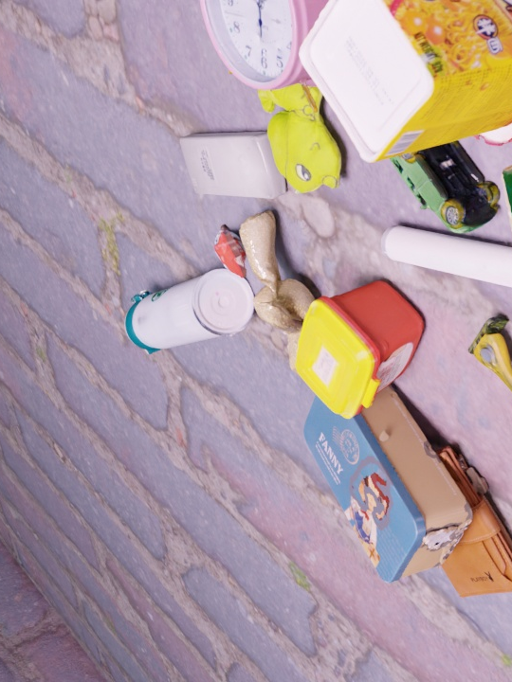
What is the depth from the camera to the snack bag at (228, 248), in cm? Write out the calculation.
Edges: (222, 224), (241, 277)
Physical span parallel to the image plane ≈ 5.3 cm
Span in pixels = √((241 - 222)² + (277 - 224)²) = 56 px
Focal length ≈ 870 px
Distance from the camera = focal length × physical span / span in pixels = 870 × 5.3 / 56 = 82.3 cm
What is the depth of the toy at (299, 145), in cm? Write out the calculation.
Edges: (288, 86), (314, 191)
Physical span parallel to the image plane ≈ 8.4 cm
Span in pixels = √((314 - 288)² + (191 - 86)²) = 108 px
Distance from the camera = focal length × physical span / span in pixels = 870 × 8.4 / 108 = 67.7 cm
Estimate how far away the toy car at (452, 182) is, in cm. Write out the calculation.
Edges: (419, 151), (484, 225)
Physical span parallel to the image plane ≈ 6.5 cm
Span in pixels = √((484 - 419)² + (225 - 151)²) = 98 px
Distance from the camera = focal length × physical span / span in pixels = 870 × 6.5 / 98 = 57.7 cm
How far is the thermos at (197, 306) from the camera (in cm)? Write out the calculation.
Edges: (125, 326), (253, 294)
Physical span parallel to the image plane ≈ 14.3 cm
Span in pixels = √((253 - 125)² + (326 - 294)²) = 132 px
Distance from the camera = focal length × physical span / span in pixels = 870 × 14.3 / 132 = 94.2 cm
